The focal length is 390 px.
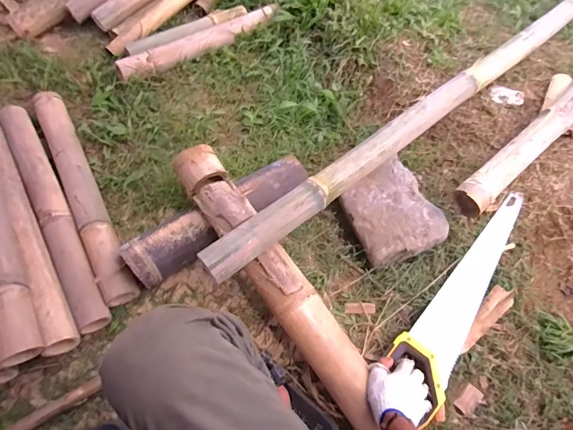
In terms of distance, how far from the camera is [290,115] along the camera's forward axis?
1083mm

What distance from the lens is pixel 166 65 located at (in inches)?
44.59

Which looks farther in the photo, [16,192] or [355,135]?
[355,135]

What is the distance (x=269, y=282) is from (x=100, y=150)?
0.598 meters

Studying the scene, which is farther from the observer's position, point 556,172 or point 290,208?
point 556,172

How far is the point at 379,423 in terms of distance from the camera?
60.0 cm

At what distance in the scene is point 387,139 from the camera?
818mm

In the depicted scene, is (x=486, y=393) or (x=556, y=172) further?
(x=556, y=172)

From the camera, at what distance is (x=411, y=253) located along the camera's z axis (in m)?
0.836

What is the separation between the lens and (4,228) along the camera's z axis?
0.788 metres

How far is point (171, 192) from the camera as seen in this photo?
920mm

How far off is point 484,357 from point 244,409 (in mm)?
616

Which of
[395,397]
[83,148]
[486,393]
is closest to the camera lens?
[395,397]

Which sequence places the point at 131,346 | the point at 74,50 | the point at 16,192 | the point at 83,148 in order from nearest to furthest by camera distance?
the point at 131,346 < the point at 16,192 < the point at 83,148 < the point at 74,50

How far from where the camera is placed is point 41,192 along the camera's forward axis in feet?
2.928

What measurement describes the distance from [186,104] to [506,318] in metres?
0.971

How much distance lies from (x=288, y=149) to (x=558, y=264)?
0.684 metres

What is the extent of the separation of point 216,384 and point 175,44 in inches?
41.37

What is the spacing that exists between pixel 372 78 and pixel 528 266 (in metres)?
0.652

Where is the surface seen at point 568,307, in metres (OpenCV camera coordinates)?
(0.586, 0.192, 0.758)

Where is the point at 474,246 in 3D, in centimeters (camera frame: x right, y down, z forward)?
(42.6, 7.1, 84.6)

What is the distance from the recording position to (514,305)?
787 millimetres

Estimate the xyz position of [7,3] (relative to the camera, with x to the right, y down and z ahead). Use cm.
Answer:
(-85.2, -64.9, 129.6)
